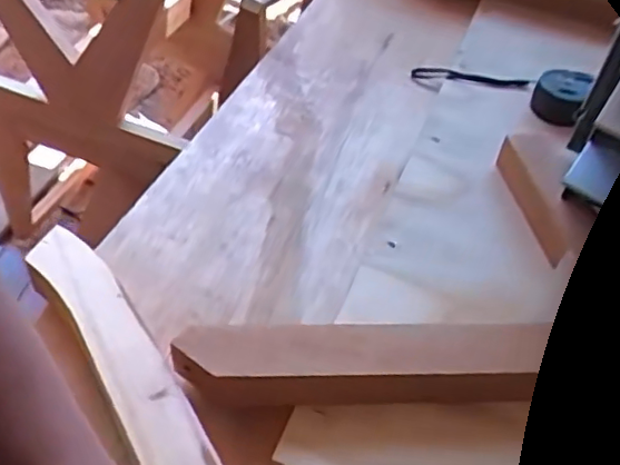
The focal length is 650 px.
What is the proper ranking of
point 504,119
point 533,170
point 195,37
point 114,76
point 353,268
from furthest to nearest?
1. point 195,37
2. point 114,76
3. point 504,119
4. point 533,170
5. point 353,268

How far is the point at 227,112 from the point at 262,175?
12.9 centimetres

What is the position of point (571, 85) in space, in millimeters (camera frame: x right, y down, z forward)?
(303, -171, 749)

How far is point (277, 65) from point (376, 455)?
1.743 feet

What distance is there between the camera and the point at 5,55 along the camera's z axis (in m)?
2.244

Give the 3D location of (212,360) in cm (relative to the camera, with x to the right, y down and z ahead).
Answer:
(-7.1, 9.3, 46.6)

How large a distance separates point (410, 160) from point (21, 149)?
3.163ft

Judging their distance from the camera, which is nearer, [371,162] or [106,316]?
[106,316]

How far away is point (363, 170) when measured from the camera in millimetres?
685

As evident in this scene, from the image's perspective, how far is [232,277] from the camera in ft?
1.936

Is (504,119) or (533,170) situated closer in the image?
(533,170)

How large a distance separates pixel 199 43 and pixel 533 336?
1.204 m

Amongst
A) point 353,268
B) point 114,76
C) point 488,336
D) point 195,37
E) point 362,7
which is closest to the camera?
point 488,336

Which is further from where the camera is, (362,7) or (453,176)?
(362,7)

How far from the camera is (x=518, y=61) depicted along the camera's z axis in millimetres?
811

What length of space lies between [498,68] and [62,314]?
59.1 centimetres

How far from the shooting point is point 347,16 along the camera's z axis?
2.950 feet

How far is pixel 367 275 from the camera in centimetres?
59.2

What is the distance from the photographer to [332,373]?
1.541 feet

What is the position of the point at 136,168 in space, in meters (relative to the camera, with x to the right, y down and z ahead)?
(-0.344, -0.127, 1.280)

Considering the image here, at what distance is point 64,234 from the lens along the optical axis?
1.813ft

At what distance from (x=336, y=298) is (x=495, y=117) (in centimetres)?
34.1

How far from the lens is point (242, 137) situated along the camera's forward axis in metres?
0.733
